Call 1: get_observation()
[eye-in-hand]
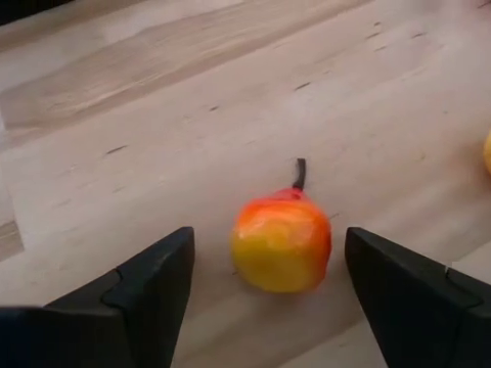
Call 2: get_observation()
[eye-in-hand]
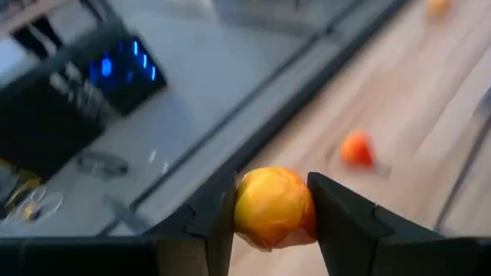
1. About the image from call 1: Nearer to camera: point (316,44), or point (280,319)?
Point (280,319).
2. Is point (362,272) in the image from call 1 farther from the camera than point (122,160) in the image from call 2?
No.
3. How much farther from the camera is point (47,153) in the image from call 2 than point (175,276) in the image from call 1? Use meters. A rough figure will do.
1.75 metres.
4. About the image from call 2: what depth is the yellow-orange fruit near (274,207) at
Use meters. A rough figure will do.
0.09 metres.
